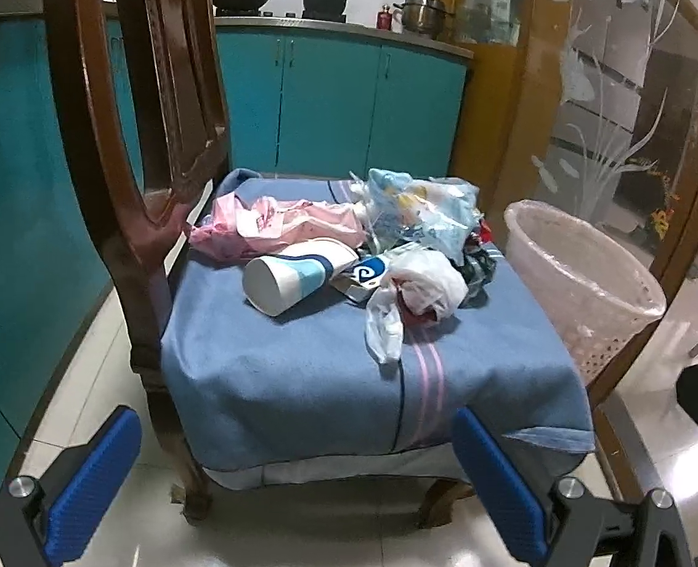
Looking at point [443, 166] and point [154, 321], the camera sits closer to point [154, 321].
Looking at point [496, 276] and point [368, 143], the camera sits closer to point [496, 276].
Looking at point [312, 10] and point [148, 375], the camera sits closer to point [148, 375].
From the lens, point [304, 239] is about 38.0 cm away.
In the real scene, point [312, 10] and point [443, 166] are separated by 101.3 cm, point to point.
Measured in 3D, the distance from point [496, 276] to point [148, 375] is 40.0 cm.
